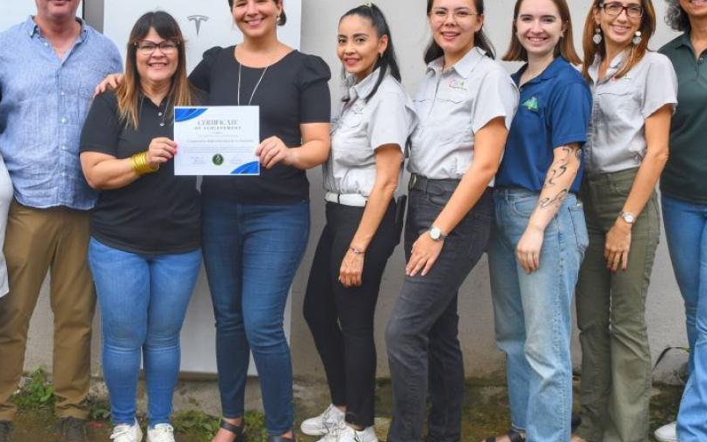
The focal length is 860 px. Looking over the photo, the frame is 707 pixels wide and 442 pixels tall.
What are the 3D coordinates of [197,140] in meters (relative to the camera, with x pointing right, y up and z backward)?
(-0.61, 0.32, -3.34)

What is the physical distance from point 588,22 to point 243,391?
213cm

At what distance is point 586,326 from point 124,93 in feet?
7.24

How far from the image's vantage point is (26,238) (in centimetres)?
349

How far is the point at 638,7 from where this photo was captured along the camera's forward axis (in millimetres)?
3465

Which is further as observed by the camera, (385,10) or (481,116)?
(385,10)

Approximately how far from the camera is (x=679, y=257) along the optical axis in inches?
151

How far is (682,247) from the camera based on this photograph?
3.80 m

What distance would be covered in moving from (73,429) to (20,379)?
574 millimetres

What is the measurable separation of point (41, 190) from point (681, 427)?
9.34ft

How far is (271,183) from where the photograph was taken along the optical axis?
344 centimetres

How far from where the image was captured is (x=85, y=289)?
3.74 meters

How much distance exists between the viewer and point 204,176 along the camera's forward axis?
3551 mm

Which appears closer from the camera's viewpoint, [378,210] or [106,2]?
[378,210]

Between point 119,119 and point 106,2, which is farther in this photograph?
point 106,2

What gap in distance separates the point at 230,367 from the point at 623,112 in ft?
6.28

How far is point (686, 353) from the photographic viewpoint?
4.72m

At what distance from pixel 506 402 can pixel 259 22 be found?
2366 mm

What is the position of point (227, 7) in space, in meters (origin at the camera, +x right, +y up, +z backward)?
(-0.60, 1.03, -4.10)

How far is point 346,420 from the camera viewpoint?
12.7 feet

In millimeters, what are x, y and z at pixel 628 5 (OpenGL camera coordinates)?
(1063, 840, -3466)
